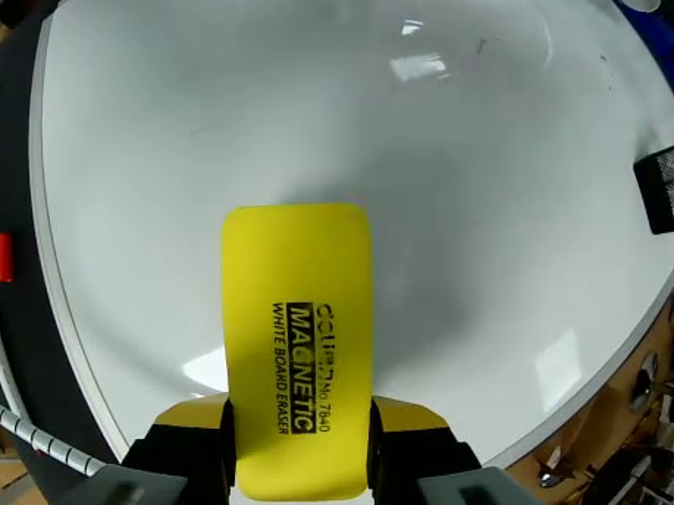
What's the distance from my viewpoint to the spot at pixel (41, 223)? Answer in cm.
about 14 cm
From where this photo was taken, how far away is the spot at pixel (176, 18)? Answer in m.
about 0.16 m
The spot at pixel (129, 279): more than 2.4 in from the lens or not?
yes
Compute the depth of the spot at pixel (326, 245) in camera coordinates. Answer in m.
about 0.09 m
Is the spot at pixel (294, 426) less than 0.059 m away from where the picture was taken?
no
